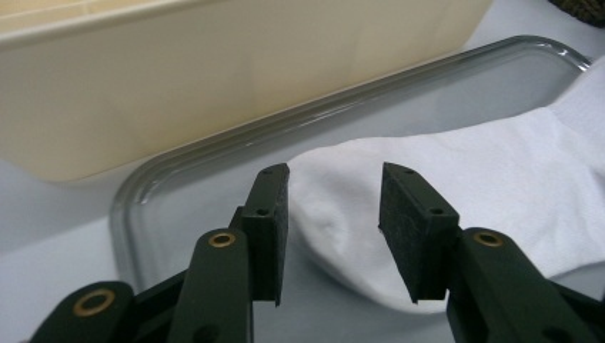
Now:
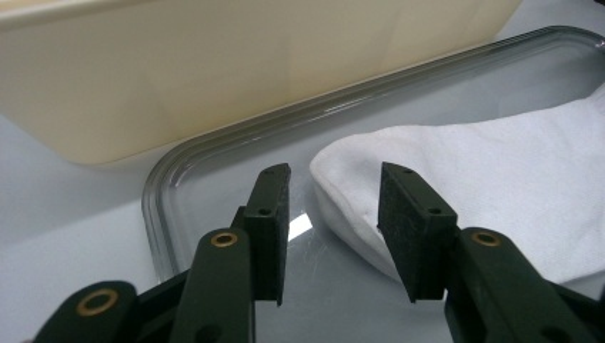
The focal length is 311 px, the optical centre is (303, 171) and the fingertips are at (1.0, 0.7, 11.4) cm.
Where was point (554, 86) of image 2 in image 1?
[519, 95]
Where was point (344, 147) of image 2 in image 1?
[307, 161]
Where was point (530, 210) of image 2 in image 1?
[488, 218]
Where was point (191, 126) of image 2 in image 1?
[160, 142]
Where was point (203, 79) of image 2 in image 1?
[166, 97]
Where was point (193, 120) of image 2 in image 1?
[161, 137]
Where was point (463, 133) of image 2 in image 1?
[426, 144]
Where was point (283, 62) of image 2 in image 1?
[246, 79]
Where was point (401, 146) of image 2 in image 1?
[363, 158]
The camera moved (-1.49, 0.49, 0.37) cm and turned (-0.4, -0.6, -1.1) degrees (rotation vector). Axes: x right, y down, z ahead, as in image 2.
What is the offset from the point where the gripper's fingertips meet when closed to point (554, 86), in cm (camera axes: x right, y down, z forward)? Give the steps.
Same point in image 1: (519, 95)
Lens distortion: small
Without the rotation = (519, 95) rotated by (0.4, 0.6, 1.1) degrees = (526, 96)
Parallax in x = 526 − 554 = -28 px
Pixels from centre = 526 − 303 = 223 px
Depth = (focal length × move right − pixels from centre × move ahead) ÷ parallax = (311 × (-1.49) − 223 × 0.37) ÷ (-28) = (-463.39 − 82.51) ÷ (-28) = -545.9 ÷ (-28) = 19.5 cm
Right of the camera ≈ 16.0 cm
Down from the camera ≈ -5.4 cm
From the fingertips = (right, down, depth) − fingertips = (16.0, -5.4, 19.5) − (1.0, 0.7, 11.4) = (15.0, -6.1, 8.1) cm
Between the fingers? no
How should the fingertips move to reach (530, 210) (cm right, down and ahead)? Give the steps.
Same point in image 1: (488, 218)
Lens distortion: small
Without the rotation = (488, 218) rotated by (0.4, 0.6, 1.1) degrees = (491, 220)
Parallax in x = 491 − 530 = -39 px
Pixels from centre = 491 − 303 = 188 px
Depth = (focal length × move right − pixels from centre × move ahead) ÷ parallax = (311 × (-1.49) − 188 × 0.37) ÷ (-39) = (-463.39 − 69.56) ÷ (-39) = -532.95 ÷ (-39) = 13.7 cm
Right of the camera = (x − centre x) × depth ÷ focal length = (530 − 303) × 13.7 ÷ 311 = 10.0 cm
Down from the camera = (y − centre y) × depth ÷ focal length = (210 − 171) × 13.7 ÷ 311 = 1.7 cm
From the fingertips = (right, down, depth) − fingertips = (10.0, 1.7, 13.7) − (1.0, 0.7, 11.4) = (9.0, 1.0, 2.3) cm
Between the fingers? no
